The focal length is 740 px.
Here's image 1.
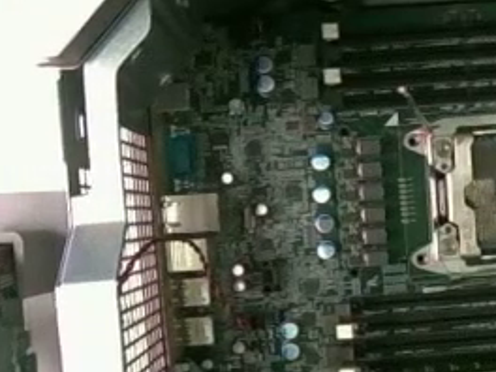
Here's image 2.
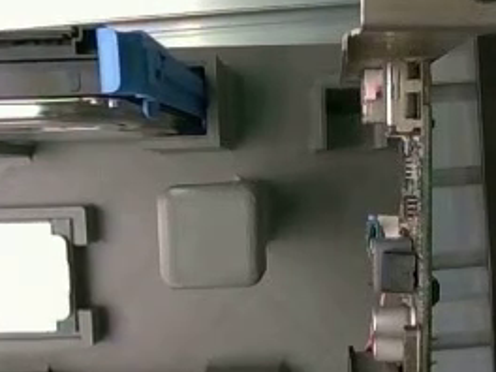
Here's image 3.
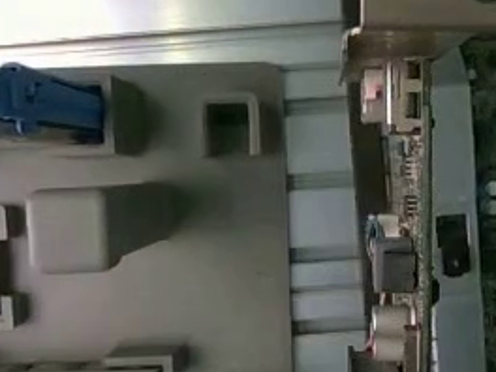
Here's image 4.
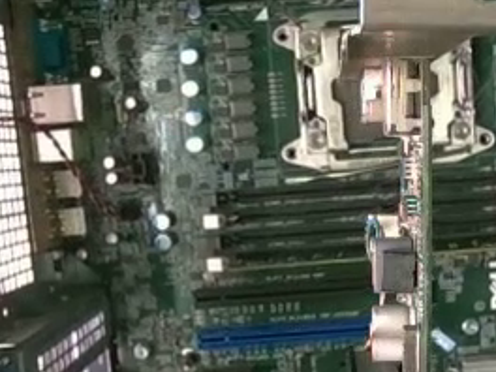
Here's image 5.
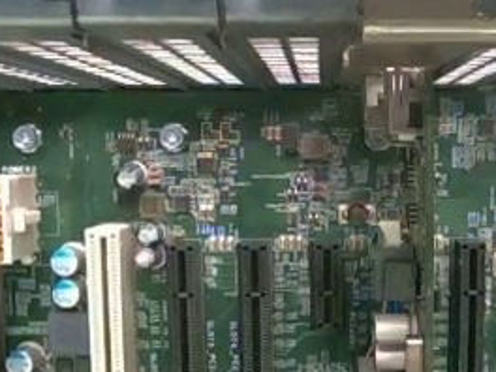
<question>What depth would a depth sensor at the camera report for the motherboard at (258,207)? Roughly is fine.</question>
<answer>Approximately 22 cm</answer>
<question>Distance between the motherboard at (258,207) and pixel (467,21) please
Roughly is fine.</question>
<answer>Approximately 12 cm</answer>
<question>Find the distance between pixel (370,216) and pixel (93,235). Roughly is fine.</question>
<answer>Approximately 8 cm</answer>
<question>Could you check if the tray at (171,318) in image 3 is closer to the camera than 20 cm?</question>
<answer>No</answer>
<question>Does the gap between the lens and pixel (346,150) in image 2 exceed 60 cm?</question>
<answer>No</answer>
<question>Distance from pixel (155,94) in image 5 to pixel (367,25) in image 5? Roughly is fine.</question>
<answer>Approximately 12 cm</answer>
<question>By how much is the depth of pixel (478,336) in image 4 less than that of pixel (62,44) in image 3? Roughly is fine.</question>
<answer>6 cm</answer>
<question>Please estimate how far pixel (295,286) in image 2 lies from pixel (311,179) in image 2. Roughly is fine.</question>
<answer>Approximately 5 cm</answer>
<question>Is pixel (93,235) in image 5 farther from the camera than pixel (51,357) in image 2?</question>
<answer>No</answer>
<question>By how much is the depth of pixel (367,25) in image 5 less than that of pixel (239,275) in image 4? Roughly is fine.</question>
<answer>26 cm</answer>
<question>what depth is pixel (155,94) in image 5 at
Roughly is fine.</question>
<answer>Approximately 22 cm</answer>
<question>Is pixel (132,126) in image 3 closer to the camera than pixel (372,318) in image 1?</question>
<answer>No</answer>
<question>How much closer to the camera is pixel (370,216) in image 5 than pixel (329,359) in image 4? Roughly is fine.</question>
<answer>15 cm</answer>
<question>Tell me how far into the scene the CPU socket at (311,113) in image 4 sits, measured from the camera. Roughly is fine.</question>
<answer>Approximately 36 cm</answer>
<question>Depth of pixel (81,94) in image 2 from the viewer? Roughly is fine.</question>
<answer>Approximately 20 cm</answer>
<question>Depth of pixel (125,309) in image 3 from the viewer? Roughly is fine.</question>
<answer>Approximately 41 cm</answer>
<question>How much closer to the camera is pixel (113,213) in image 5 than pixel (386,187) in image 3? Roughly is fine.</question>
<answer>15 cm</answer>
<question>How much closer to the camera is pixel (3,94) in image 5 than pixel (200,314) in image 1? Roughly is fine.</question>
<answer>12 cm</answer>
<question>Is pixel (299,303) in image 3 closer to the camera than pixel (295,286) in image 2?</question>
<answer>No</answer>
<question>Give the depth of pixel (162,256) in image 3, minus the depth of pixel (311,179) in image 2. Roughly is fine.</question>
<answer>6 cm</answer>
